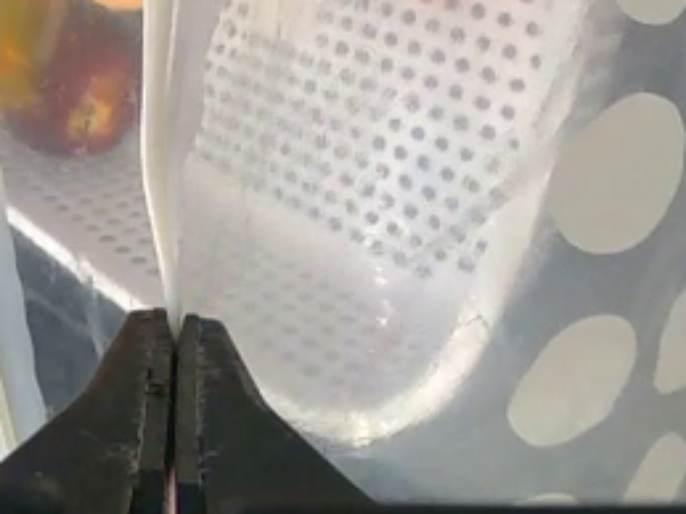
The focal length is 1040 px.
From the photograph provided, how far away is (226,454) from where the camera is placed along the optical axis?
0.090 meters

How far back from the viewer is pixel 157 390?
0.107 metres

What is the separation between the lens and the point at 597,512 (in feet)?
0.121

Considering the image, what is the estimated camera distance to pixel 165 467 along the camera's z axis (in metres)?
0.089

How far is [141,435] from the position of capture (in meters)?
0.094
